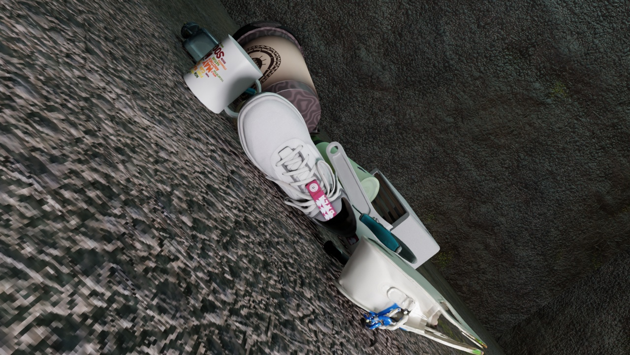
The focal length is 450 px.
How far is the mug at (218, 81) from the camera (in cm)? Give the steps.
Edge pixels: (201, 103), (251, 58)
Actual size across the view: about 9.9 cm
Size in pixels = sqrt((251 - 201)^2 + (103 - 58)^2) = 67 px
Distance = focal length * actual size / size in pixels = 450 * 9.9 / 67 = 66.5 cm
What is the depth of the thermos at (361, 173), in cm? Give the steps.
Edge pixels: (313, 135), (377, 194)
Actual size across the view: about 20.1 cm
Size in pixels = sqrt((377 - 313)^2 + (194 - 135)^2) = 87 px
Distance = focal length * actual size / size in pixels = 450 * 20.1 / 87 = 104.0 cm
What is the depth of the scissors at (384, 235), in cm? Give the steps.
Edge pixels: (359, 215), (415, 262)
Actual size across the view: about 10.3 cm
Size in pixels = sqrt((415 - 359)^2 + (262 - 215)^2) = 73 px
Distance = focal length * actual size / size in pixels = 450 * 10.3 / 73 = 63.5 cm
